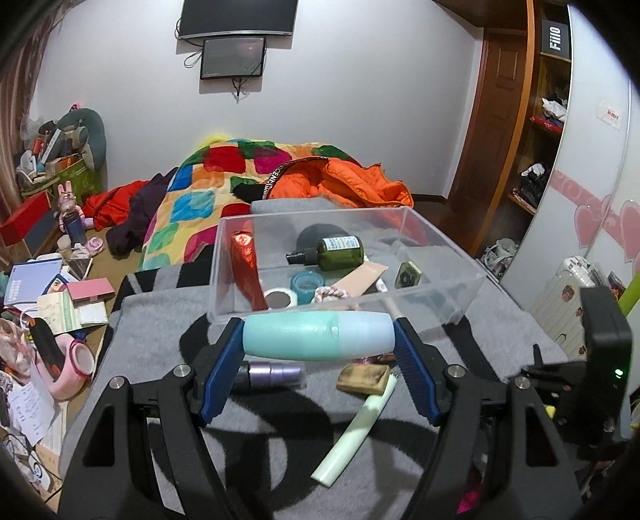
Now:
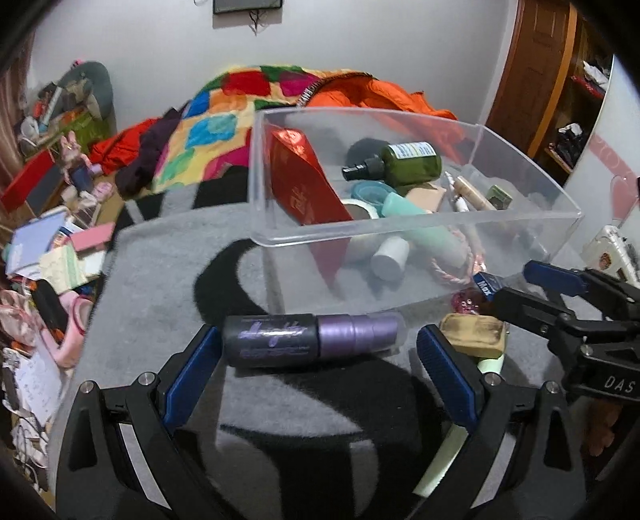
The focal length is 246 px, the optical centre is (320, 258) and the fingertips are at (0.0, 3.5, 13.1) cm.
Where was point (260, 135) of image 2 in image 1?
[222, 234]
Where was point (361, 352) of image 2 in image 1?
[278, 385]
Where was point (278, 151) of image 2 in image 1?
[234, 249]
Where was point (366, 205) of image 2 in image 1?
[290, 293]
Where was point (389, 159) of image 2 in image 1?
[322, 250]
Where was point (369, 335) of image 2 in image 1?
[280, 375]
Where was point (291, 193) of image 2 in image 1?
[243, 281]
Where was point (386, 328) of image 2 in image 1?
[292, 372]
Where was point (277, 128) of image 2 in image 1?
[235, 231]
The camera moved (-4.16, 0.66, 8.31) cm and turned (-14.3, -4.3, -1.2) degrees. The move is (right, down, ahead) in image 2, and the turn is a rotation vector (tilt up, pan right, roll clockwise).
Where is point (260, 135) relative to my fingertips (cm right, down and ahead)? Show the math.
In image 1: (222, 234)
Lens distortion: too large to triangulate
Depth by eye ≈ 13.6 cm
Right of the camera ≈ -3.7 cm
Down from the camera ≈ -7.7 cm
Offset = (right, down, depth) − fingertips = (-3.7, -7.7, 13.6) − (0.0, 3.5, 13.1) = (-3.7, -11.2, 0.5) cm
Between the fingers? no
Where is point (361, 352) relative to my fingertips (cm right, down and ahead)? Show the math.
In image 1: (278, 385)
Lens distortion: too large to triangulate
Depth by eye ≈ 11.2 cm
Right of the camera ≈ 2.0 cm
Down from the camera ≈ 4.6 cm
Offset = (right, down, depth) − fingertips = (2.0, 4.6, 11.2) − (0.0, 3.5, 13.1) = (2.0, 1.1, -1.9) cm
Between the fingers? maybe
